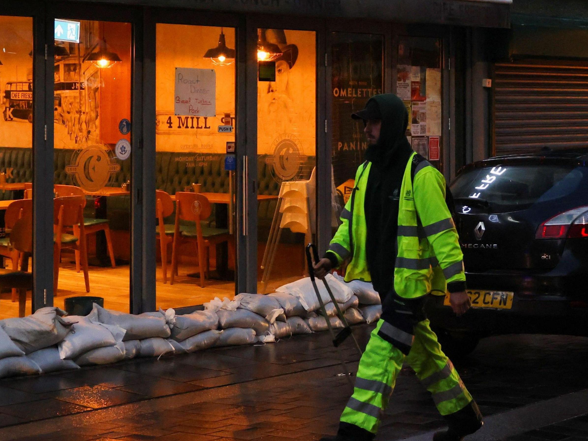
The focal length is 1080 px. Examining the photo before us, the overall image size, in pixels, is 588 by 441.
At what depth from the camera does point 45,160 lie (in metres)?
8.95

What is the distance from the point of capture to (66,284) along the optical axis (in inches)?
366

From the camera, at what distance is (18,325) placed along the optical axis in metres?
7.80

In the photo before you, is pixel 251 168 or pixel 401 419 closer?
pixel 401 419

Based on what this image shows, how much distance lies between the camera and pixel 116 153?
31.1 feet

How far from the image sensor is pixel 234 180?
33.9ft

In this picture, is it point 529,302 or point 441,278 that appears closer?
point 441,278

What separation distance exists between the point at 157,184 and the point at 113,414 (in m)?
3.40

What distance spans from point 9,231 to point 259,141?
2732mm

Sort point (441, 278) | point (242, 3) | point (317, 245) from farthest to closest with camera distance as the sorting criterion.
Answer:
point (317, 245)
point (242, 3)
point (441, 278)

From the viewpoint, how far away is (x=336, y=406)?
7.04 meters

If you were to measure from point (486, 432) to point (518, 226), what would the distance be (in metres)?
1.95

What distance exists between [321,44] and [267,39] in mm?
689

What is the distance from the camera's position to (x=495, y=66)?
12.8m

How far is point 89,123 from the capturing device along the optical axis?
9.22 m

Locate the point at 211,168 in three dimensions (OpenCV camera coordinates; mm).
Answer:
(-774, -495, 10210)

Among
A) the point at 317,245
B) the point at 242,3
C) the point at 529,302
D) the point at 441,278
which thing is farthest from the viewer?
the point at 317,245

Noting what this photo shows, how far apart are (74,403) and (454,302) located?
9.28ft

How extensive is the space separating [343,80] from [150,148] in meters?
2.52

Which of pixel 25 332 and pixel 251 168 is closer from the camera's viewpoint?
pixel 25 332

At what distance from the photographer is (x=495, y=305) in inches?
308

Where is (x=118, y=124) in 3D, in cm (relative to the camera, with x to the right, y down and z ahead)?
(-155, -84, 947)

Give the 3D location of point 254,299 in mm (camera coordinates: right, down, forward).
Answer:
(-343, 683, 9399)
